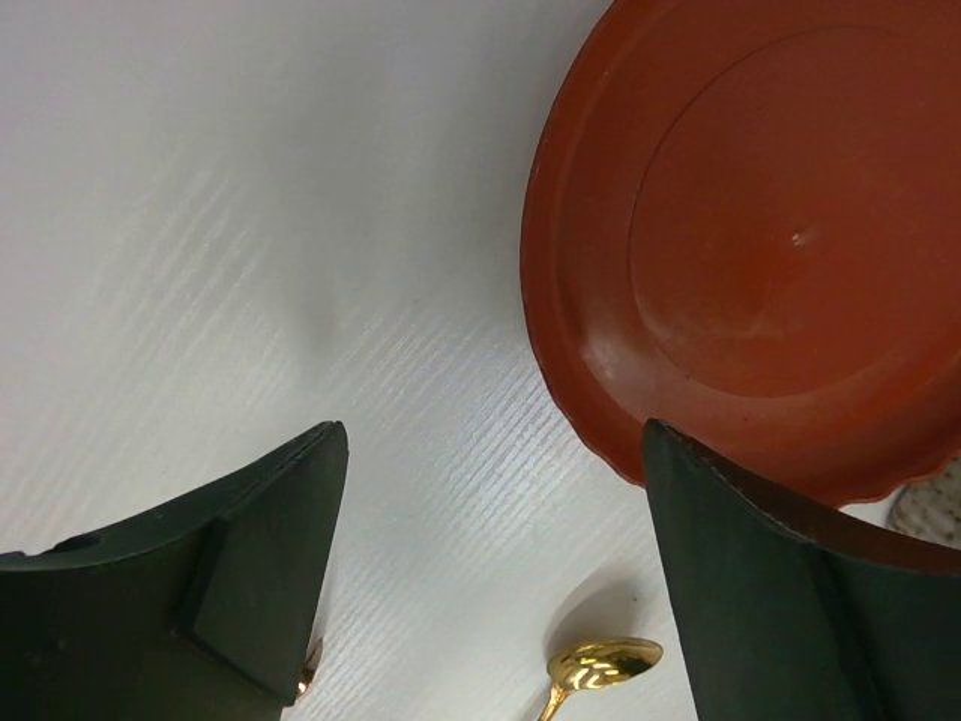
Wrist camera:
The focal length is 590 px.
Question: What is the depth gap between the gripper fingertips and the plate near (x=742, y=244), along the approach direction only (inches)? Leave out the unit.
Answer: 2.1

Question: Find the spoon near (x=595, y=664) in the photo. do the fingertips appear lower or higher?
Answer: higher

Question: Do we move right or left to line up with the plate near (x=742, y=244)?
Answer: right

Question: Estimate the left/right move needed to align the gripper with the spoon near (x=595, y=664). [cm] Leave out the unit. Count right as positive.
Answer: 3.8

